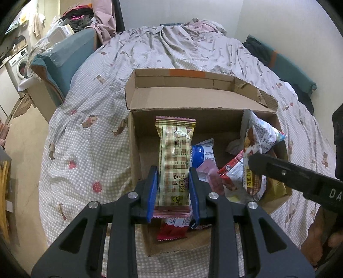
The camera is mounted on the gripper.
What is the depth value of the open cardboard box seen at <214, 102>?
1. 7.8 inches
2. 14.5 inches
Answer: 1
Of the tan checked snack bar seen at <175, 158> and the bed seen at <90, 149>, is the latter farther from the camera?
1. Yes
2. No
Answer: 1
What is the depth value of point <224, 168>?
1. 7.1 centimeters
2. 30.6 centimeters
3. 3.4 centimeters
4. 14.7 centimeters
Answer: 4
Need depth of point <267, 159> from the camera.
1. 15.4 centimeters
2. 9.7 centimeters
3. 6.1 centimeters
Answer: 2
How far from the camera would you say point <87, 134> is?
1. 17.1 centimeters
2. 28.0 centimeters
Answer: 2
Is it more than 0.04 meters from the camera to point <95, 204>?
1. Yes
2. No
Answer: 1
